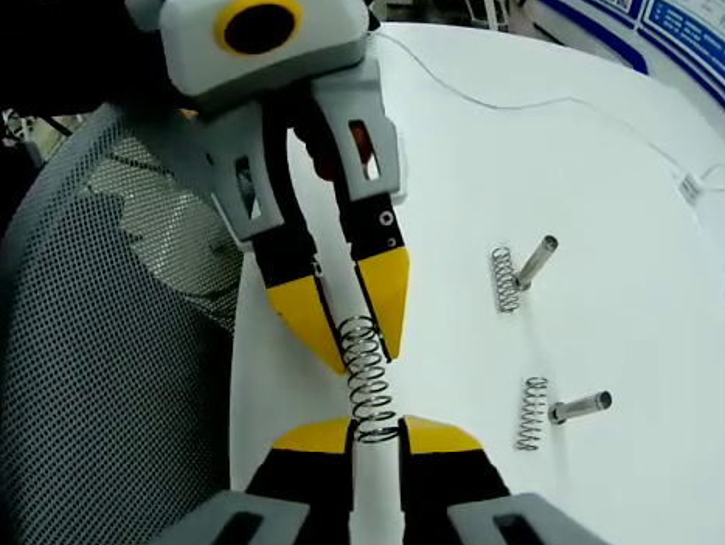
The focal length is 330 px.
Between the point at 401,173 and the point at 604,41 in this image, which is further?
the point at 604,41

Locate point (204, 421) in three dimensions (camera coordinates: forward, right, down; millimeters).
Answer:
(219, -126, 118)

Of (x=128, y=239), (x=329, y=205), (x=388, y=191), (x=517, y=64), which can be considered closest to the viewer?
(x=388, y=191)

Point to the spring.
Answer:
(365,374)

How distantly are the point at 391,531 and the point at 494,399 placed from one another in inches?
4.42

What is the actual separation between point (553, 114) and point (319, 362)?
1.449ft

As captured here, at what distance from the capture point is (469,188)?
0.960 feet

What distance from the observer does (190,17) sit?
0.063 meters

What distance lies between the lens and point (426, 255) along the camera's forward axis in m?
0.256

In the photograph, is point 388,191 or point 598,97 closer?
point 388,191

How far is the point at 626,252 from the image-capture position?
25.3 cm

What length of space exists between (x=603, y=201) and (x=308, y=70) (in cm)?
33.7

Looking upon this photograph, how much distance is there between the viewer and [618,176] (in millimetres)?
308

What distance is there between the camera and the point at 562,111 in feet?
1.234

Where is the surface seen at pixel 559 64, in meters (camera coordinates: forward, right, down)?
(0.477, 0.396, -0.423)

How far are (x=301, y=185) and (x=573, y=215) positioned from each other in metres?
0.271

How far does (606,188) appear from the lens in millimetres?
296

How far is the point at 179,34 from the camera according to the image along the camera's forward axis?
68 millimetres
